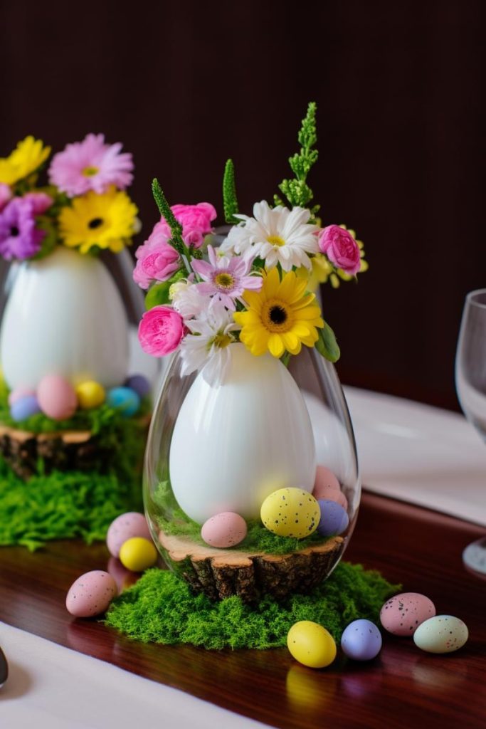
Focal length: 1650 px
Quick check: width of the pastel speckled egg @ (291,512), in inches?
1.1 inches
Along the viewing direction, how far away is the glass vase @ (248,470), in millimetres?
988 millimetres
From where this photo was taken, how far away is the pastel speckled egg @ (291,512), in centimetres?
97.7 centimetres
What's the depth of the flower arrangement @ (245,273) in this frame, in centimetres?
96.6 centimetres
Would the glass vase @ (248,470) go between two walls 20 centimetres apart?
yes
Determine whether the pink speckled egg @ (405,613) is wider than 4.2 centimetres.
no
